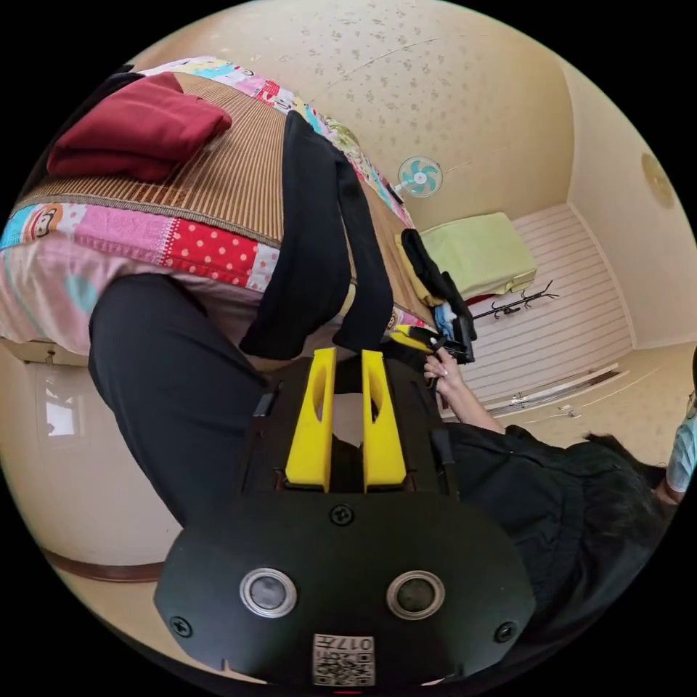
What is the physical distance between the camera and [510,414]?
155.2 cm

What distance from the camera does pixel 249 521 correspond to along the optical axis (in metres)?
0.04

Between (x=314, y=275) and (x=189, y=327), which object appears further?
(x=314, y=275)

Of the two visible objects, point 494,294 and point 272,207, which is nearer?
point 272,207

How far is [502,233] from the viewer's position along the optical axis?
1843 millimetres

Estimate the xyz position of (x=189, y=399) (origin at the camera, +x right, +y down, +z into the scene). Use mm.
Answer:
(-154, 41, 152)

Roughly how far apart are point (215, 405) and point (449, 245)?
275.4cm

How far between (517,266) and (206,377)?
2.87 meters

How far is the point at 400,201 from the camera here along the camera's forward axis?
1.48 metres

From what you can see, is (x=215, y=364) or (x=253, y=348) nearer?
(x=215, y=364)

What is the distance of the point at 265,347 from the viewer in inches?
15.63

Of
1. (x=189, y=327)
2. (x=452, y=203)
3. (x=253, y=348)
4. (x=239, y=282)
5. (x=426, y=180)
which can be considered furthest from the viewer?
(x=452, y=203)

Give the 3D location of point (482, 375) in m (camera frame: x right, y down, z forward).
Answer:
(1.759, 0.272, 2.447)

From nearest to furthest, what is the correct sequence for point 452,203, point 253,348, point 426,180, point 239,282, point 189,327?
1. point 189,327
2. point 239,282
3. point 253,348
4. point 426,180
5. point 452,203

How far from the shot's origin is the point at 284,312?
35.7cm

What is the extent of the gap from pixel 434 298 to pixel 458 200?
71.98 inches

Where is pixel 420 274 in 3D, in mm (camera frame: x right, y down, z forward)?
(322, -395, 909)

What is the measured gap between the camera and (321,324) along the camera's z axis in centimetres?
43.6

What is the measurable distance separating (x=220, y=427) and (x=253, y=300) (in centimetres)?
23.2

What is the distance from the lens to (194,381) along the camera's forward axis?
6.51 inches

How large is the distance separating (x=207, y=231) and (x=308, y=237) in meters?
0.19

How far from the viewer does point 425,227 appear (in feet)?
7.15

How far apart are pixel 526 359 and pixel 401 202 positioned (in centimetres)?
232.2
